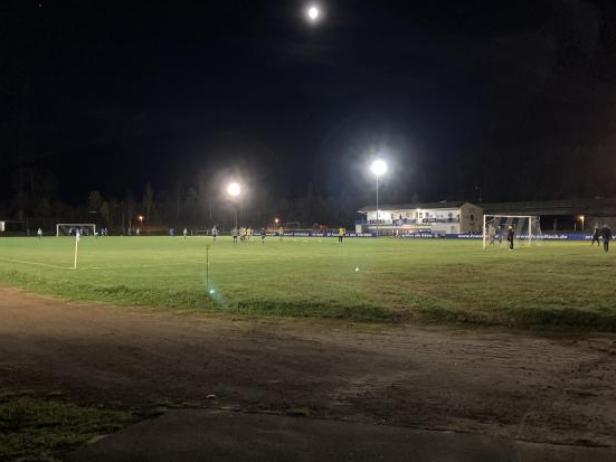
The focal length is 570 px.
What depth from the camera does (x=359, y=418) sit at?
632 centimetres

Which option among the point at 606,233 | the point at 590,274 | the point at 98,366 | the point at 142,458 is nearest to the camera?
the point at 142,458

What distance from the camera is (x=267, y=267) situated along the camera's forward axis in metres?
26.2

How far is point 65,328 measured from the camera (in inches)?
486

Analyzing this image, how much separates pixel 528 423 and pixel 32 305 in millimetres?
14164

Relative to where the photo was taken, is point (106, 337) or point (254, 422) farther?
point (106, 337)

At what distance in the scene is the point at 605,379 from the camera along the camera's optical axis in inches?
319

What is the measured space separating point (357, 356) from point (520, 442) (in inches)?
171

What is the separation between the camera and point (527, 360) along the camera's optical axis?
9395 millimetres

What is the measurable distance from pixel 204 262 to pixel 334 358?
2131 centimetres

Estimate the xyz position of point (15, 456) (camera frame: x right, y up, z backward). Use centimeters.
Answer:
(-266, -205, -508)

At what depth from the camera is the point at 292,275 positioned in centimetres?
2207

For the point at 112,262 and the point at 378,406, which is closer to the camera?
the point at 378,406

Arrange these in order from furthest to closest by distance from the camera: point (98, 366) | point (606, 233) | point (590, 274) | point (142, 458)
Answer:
1. point (606, 233)
2. point (590, 274)
3. point (98, 366)
4. point (142, 458)

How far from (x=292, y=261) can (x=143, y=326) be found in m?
17.9

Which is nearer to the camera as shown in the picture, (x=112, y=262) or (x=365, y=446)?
(x=365, y=446)

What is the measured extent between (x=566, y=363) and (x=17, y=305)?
46.2 feet

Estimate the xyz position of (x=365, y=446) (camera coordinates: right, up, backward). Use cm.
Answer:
(54, -207, -541)

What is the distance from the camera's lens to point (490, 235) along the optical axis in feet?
162

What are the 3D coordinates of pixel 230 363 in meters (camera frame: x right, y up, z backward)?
(-1.25, -2.14, -9.14)

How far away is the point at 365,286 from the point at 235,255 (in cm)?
1935

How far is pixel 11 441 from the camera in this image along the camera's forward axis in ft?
17.8

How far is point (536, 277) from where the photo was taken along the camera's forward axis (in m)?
19.9
